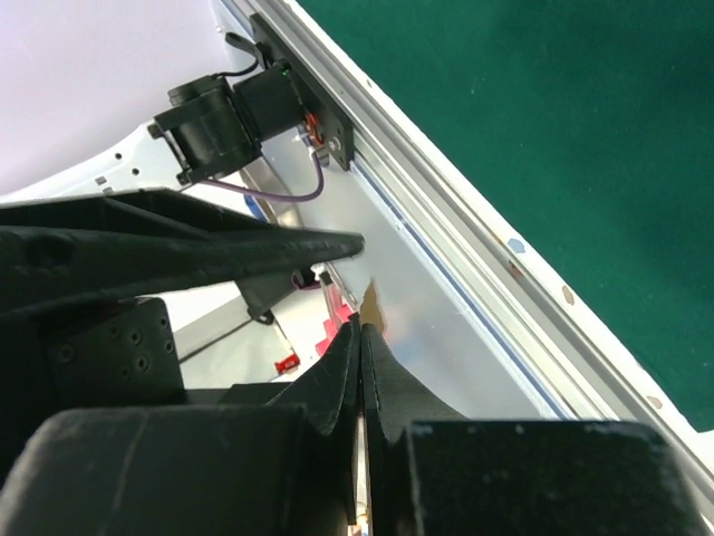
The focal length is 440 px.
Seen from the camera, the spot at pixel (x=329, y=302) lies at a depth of 0.96 m.
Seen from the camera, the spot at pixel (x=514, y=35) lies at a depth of 0.18 m.
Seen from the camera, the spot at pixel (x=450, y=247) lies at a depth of 0.36 m.
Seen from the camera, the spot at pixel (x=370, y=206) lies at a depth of 0.47 m.
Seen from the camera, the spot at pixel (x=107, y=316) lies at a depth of 0.14 m.
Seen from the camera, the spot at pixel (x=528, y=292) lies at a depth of 0.29 m.
